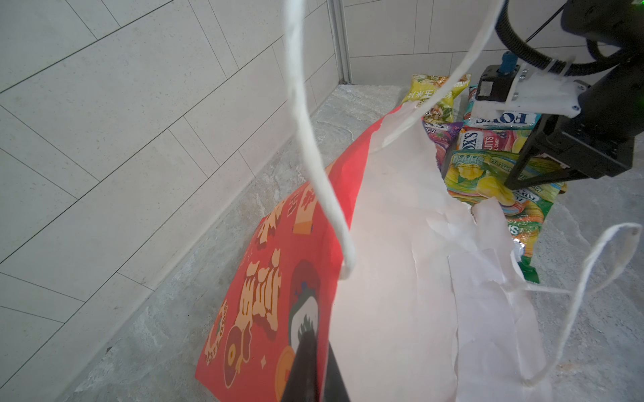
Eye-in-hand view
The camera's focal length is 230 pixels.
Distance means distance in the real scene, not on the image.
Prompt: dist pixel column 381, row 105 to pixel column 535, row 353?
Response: 56.7 cm.

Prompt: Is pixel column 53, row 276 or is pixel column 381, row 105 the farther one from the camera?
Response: Pixel column 381, row 105.

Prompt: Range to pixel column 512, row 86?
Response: 25.5 cm.

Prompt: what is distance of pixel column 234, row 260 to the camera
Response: 44.5 cm.

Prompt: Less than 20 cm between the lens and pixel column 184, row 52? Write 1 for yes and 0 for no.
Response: 0

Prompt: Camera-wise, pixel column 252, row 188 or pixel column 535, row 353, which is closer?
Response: Pixel column 535, row 353.

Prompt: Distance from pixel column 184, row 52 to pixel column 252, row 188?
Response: 28.1 cm.

